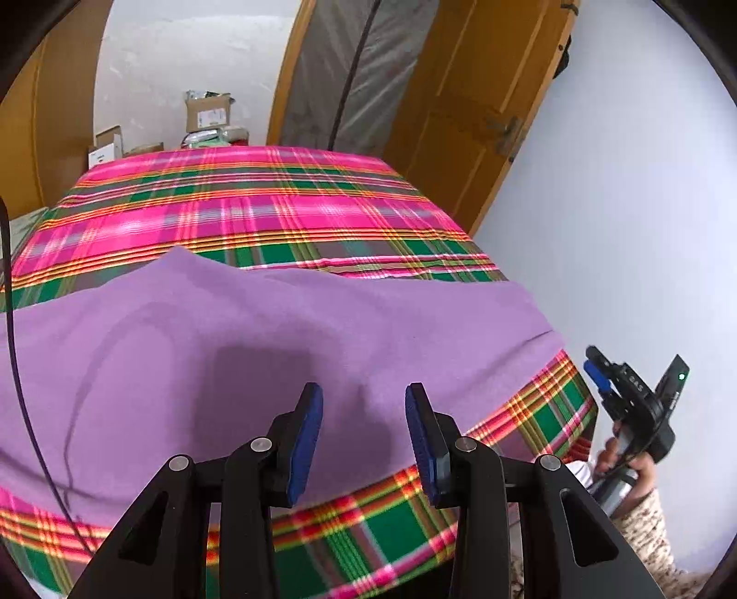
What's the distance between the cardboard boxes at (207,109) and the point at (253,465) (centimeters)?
Just about 128.8 centimetres.

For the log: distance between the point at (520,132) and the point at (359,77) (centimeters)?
Roughly 102.2 centimetres in a straight line.

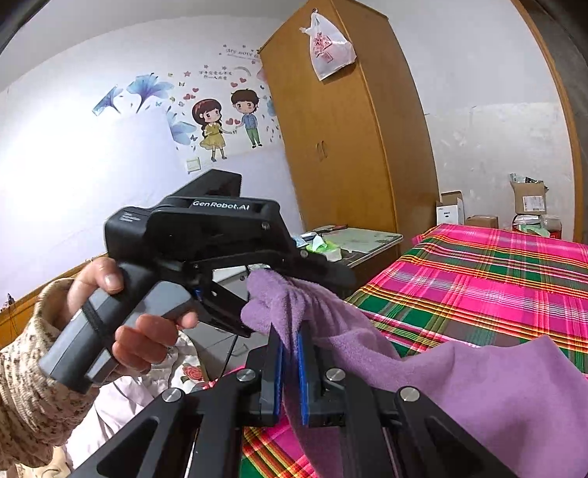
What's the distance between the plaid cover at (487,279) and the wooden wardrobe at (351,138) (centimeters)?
Just about 99.9 centimetres.

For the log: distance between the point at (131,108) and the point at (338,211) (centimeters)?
Roughly 145.2 centimetres in a straight line.

